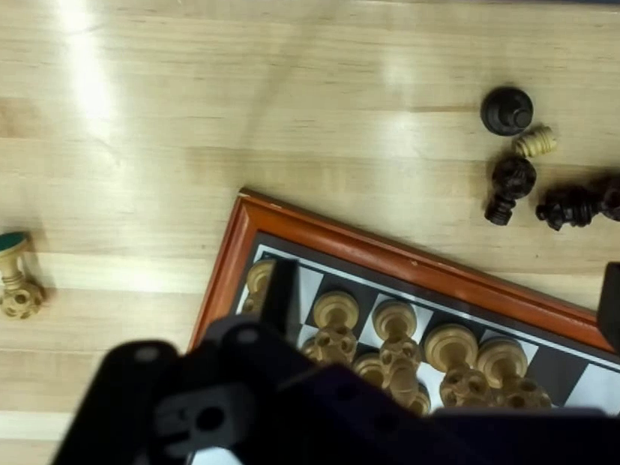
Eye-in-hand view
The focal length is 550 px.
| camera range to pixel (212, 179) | 36.2 cm |
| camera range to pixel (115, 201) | 36.8 cm |
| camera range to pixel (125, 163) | 36.0 cm |
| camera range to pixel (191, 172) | 36.1 cm |
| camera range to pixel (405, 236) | 37.2 cm |
